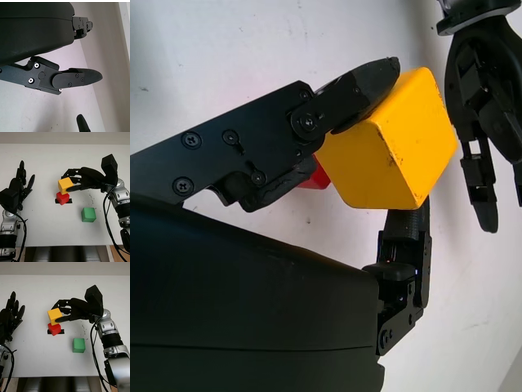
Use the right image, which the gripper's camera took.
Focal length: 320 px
Prompt: is pixel (247, 22) closer than 0.5 m to the camera
Yes or no?
Response: yes

Prompt: From where the camera sits, does pixel (501, 280) lie nearer than pixel (281, 321)? Yes or no?
Response: no

Prompt: Tell me the distance from the camera to pixel (493, 35). Tell me briefly.
Response: Maybe 0.263 m.

